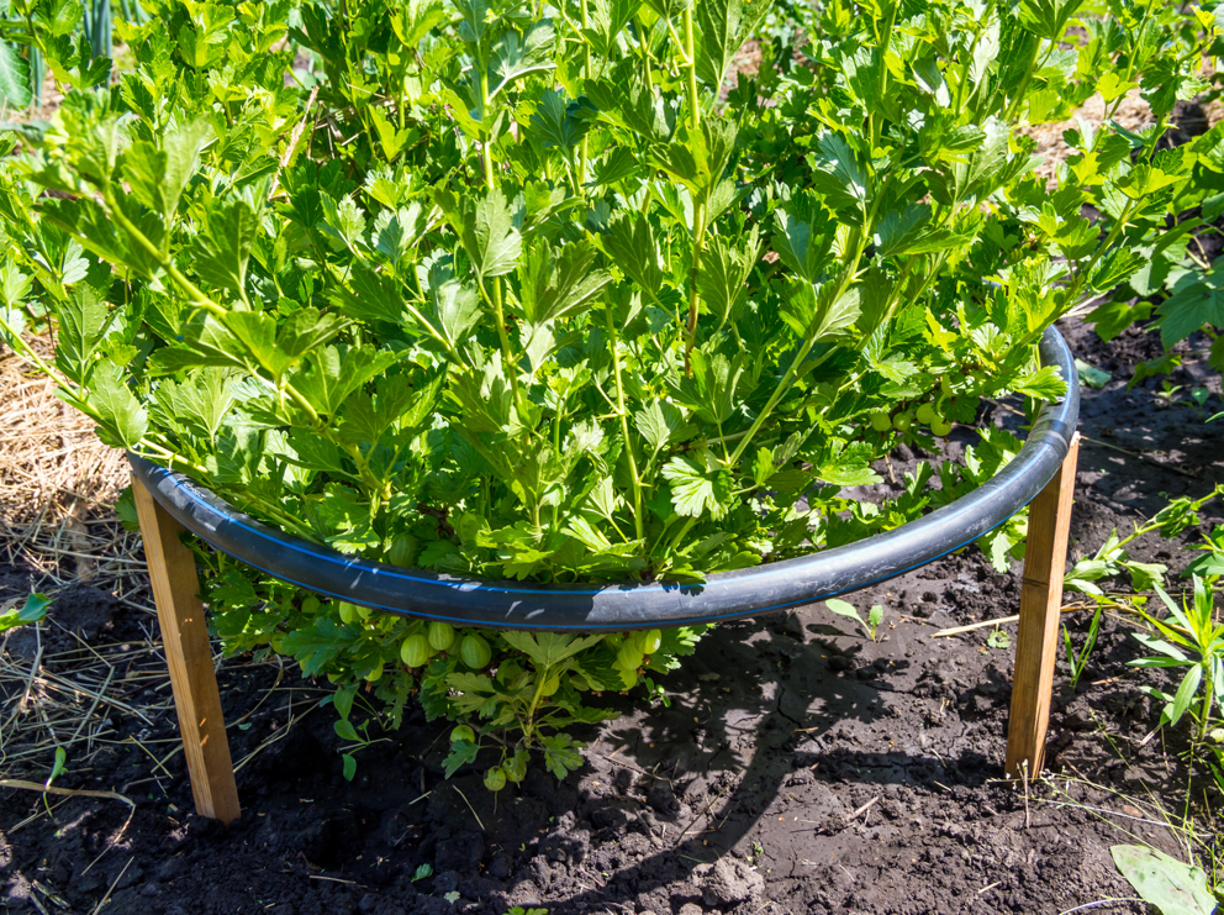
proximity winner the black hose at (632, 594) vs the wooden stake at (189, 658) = the black hose
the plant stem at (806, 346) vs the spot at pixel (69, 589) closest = the plant stem at (806, 346)
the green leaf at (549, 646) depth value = 1.24 m
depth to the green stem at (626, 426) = 1.08 m
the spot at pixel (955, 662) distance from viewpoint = 1.73 m
